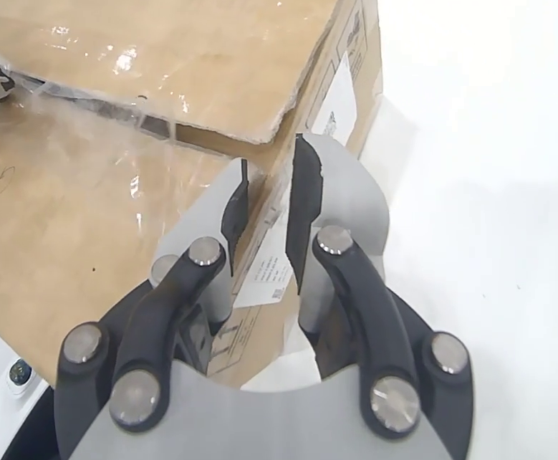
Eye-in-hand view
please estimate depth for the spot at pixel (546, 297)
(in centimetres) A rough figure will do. 24 centimetres
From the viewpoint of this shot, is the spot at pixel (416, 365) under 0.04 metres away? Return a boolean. false
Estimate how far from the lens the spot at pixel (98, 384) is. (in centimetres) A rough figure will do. 7 centimetres
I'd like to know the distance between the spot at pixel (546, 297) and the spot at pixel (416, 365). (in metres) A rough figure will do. 0.23 metres
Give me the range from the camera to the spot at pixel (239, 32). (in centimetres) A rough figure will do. 15 centimetres
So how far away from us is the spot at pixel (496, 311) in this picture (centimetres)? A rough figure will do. 25 centimetres
